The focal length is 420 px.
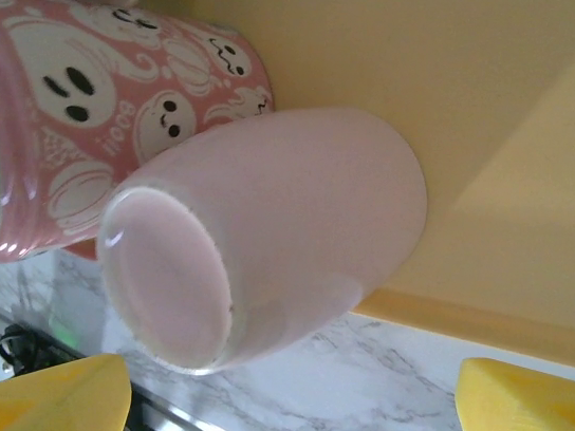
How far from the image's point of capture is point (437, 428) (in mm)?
194

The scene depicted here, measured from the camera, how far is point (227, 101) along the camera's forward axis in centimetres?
16.6

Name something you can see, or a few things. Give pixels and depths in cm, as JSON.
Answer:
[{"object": "light pink mug", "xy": [271, 225], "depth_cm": 10.0}]

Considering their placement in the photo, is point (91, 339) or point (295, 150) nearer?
point (295, 150)

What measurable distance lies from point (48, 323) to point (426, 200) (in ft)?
1.232

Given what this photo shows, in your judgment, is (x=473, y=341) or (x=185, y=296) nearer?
(x=185, y=296)

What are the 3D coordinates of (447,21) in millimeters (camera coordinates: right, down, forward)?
(57, -69, 146)

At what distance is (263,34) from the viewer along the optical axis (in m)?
0.187

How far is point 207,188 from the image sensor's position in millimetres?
97

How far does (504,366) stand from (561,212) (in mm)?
84

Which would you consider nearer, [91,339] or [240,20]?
[240,20]

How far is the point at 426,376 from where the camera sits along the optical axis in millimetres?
190

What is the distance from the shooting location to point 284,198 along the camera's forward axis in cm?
10.5

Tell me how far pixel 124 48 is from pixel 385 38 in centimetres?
9.5

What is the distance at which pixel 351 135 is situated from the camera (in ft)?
0.459

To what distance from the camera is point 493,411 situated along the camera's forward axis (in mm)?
78

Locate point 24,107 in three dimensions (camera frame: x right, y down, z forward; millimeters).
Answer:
(-67, -28, 106)

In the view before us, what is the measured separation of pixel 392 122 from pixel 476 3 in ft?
0.160
